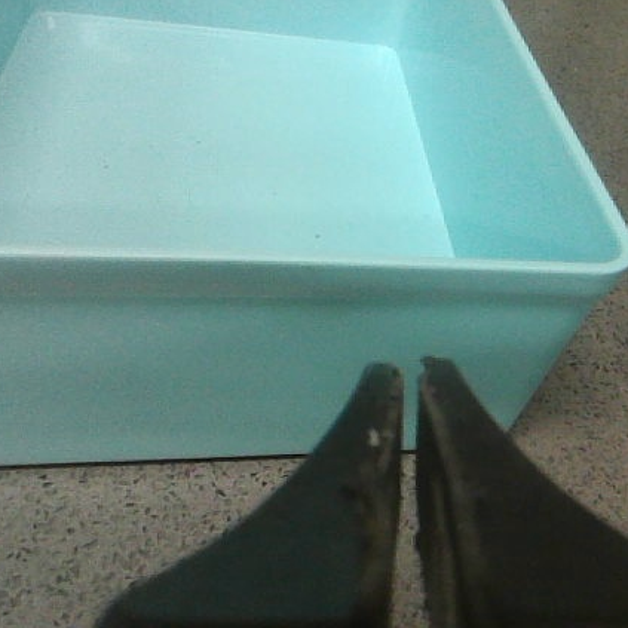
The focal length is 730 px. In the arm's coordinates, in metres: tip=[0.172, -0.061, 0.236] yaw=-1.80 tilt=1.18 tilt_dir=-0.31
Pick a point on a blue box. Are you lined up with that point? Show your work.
Blue box: pixel (257, 156)
Where the gripper would land, going straight down: below the image
Error right in the image ≈ -0.046 m
Error up in the image ≈ 0.228 m
Image right, in the arm's axes = (cos(yaw), sin(yaw)) = (cos(-1.80), sin(-1.80)) = (-0.227, -0.974)
Image up, in the arm's axes = (-sin(yaw), cos(yaw)) = (0.974, -0.227)
Move = error right × image right + error up × image up = -0.046 × (-0.227, -0.974) + 0.228 × (0.974, -0.227) = (0.233, -0.007) m
Goal = tip + move = (0.172, -0.061) + (0.233, -0.007) = (0.405, -0.068) m
Length of the move = √(0.233² + (-0.007)²) = 0.233 m
Lined up (within 0.02 m)? 0.233 ≥ 0.02, so no
